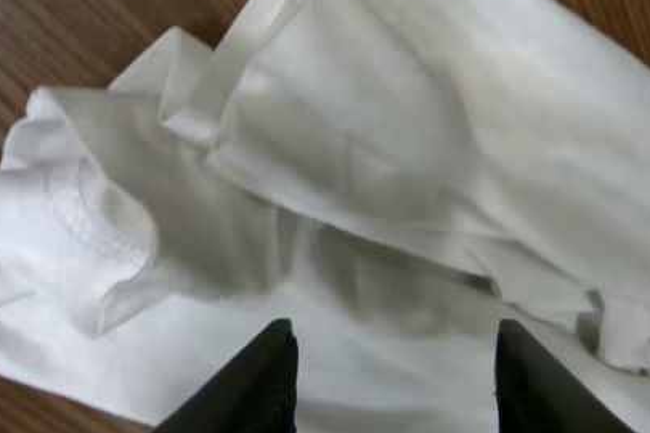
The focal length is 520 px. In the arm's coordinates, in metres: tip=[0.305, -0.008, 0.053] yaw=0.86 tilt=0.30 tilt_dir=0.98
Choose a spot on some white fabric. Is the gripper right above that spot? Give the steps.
White fabric: at (397, 175)
Spot straight below the gripper: (349, 231)
Error right in the picture ≈ 0.014 m
Error up in the picture ≈ 0.013 m
Picture right, in the arm's axes = (cos(yaw), sin(yaw)) = (cos(0.86), sin(0.86)) = (0.652, 0.758)
Picture up, in the arm's axes = (-sin(yaw), cos(yaw)) = (-0.758, 0.652)
Move = error right × picture right + error up × picture up = 0.014 × (0.652, 0.758) + 0.013 × (-0.758, 0.652) = (-0.001, 0.019) m
New position = tip + move = (0.305, -0.008) + (-0.001, 0.019) = (0.304, 0.011) m
Length of the move = √((-0.001)² + 0.019²) = 0.019 m
Lined up (within 0.02 m)? 0.019 < 0.02, so yes
